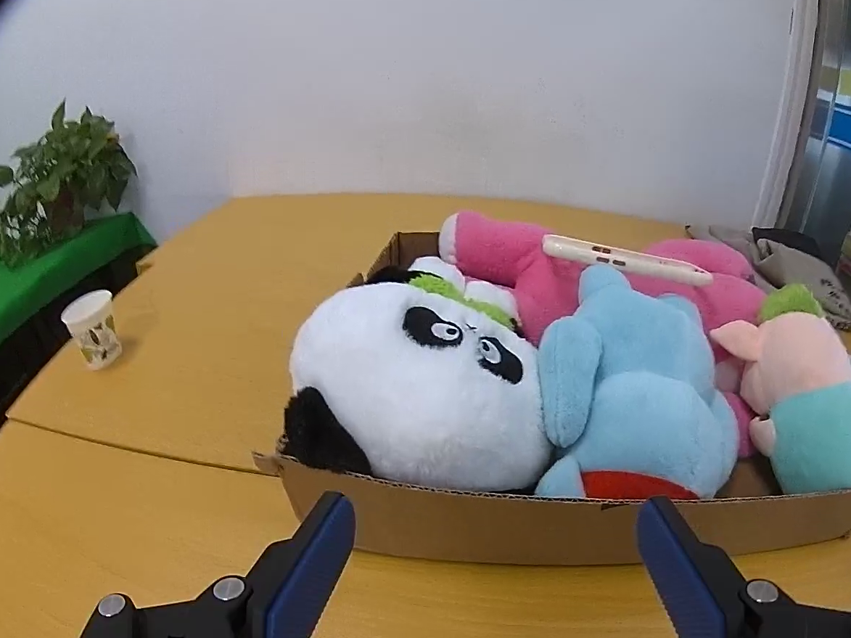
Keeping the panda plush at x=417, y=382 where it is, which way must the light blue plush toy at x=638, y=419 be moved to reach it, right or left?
left

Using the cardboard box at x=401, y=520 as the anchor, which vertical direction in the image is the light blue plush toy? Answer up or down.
up

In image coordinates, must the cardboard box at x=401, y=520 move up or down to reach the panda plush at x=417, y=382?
up

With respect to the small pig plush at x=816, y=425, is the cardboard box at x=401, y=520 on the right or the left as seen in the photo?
left

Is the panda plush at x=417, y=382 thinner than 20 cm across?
yes

